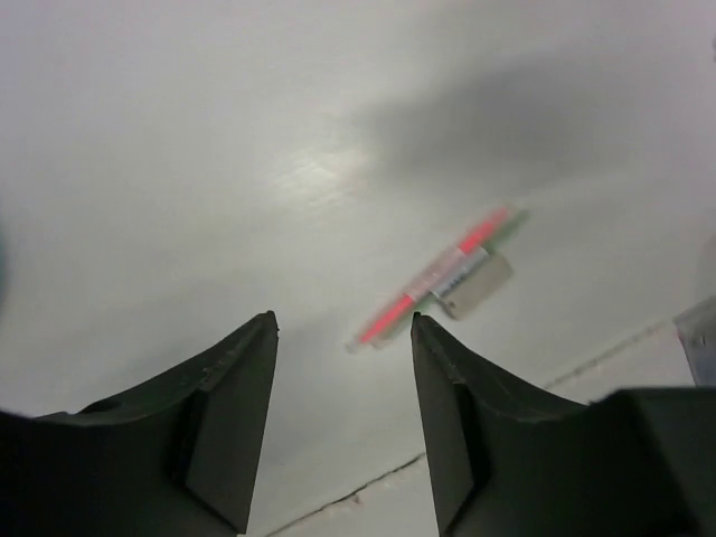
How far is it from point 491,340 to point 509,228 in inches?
3.23

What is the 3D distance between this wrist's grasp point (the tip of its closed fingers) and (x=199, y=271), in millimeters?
158

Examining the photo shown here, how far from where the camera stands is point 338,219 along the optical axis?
0.951ft

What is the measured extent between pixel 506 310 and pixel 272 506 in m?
0.21

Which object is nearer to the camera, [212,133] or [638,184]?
[212,133]

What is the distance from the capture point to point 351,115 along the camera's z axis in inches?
11.32

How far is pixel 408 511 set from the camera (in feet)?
1.02

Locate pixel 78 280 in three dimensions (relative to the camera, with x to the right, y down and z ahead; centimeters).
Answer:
(-17.0, 0.7, 26.1)

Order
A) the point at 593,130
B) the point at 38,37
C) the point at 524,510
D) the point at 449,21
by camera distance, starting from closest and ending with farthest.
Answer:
the point at 524,510 < the point at 38,37 < the point at 449,21 < the point at 593,130

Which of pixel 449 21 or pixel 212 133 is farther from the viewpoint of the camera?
pixel 449 21

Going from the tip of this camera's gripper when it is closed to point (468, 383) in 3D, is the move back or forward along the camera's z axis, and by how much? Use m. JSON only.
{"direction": "back", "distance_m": 0.064}

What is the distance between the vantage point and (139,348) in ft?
0.89

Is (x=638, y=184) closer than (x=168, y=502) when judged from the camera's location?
No

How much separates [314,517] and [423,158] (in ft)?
0.84

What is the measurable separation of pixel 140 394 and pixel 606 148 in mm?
354

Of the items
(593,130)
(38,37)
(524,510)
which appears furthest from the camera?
(593,130)

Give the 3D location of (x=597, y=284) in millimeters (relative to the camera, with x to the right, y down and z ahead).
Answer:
(181, 12, 334)

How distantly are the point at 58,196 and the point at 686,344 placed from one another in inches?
18.31

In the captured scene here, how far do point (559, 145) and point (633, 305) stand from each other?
139 millimetres

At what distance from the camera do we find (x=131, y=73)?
260mm

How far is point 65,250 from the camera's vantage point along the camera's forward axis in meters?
0.26

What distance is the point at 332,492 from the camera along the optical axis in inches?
11.84

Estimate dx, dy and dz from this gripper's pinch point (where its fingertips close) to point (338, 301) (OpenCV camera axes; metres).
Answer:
(-0.009, 0.003, 0.144)

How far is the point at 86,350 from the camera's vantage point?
264mm

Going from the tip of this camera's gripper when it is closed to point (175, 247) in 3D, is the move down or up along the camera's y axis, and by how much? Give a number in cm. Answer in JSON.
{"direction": "up", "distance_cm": 3.2}

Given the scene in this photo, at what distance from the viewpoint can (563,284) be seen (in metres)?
0.33

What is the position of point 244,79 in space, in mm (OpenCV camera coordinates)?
(-74, -118, 273)
